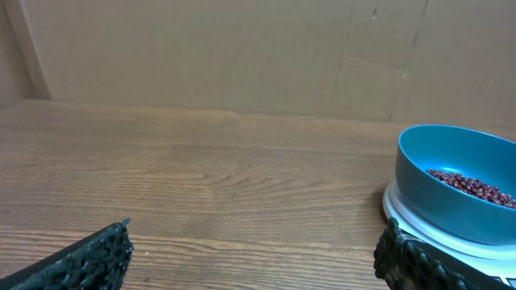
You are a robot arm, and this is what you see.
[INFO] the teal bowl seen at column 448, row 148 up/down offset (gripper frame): down 3.5 inches
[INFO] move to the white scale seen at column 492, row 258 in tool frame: right 9.3 inches, down 5.8 inches and forward 4.6 inches
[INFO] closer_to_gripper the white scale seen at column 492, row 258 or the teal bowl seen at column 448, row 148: the white scale
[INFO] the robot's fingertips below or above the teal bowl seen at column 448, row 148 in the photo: below
